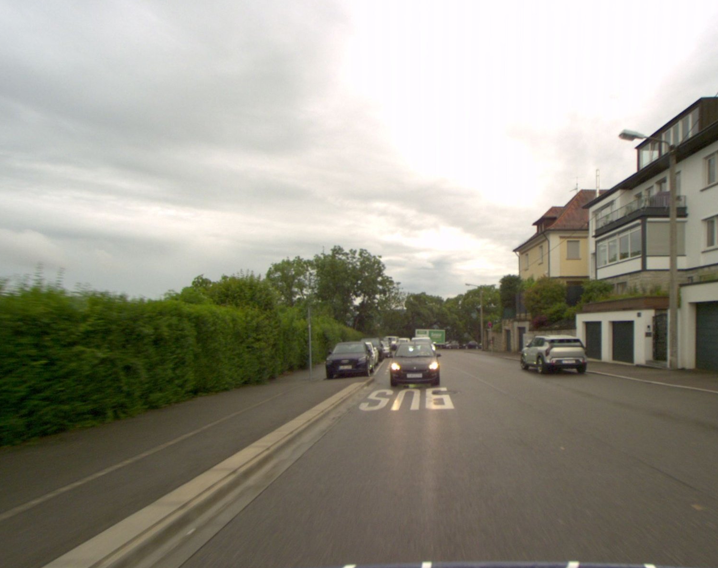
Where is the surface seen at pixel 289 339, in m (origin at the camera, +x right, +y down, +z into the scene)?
(-3.02, 2.65, 20.70)

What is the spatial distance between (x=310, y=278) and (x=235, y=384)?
5545cm

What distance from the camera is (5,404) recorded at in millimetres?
6476

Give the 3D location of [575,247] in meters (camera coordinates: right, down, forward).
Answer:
(21.89, -3.74, 41.49)

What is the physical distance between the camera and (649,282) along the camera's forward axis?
2178 centimetres

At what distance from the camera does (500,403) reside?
10.2 metres

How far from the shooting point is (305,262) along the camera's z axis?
73.3 meters

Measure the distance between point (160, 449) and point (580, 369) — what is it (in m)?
14.4

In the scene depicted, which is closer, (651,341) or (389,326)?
(651,341)

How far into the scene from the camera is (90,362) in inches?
292

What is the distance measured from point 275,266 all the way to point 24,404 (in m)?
60.9

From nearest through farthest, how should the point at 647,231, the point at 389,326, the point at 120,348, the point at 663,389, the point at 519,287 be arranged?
the point at 120,348 < the point at 663,389 < the point at 647,231 < the point at 519,287 < the point at 389,326

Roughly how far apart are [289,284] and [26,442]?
61.3 m

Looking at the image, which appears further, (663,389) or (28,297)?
(663,389)

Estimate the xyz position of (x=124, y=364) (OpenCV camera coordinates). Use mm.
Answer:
(-4215, 1551, 8701)

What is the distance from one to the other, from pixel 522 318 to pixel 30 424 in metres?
34.3

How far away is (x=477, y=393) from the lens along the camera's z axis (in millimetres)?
12145

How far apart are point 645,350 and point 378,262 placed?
3880 cm

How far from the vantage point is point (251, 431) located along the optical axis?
7.63m

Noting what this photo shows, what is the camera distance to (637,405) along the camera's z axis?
8.95 metres

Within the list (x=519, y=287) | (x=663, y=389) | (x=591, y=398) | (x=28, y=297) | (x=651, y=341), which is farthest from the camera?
(x=519, y=287)

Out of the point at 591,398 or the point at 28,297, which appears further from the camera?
the point at 591,398

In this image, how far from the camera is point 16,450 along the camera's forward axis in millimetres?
6756
